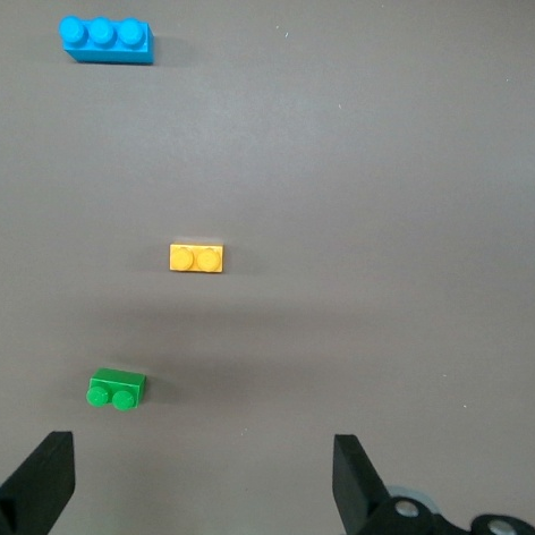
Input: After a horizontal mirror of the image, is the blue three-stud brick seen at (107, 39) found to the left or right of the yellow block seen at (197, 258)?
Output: Right.
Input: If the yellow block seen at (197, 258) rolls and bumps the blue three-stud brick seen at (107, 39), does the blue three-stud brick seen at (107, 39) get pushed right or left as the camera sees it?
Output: Left.
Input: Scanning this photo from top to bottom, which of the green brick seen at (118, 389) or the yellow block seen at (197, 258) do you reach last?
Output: The green brick.
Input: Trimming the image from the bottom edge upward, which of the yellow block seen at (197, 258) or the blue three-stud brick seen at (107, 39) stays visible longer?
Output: The blue three-stud brick.
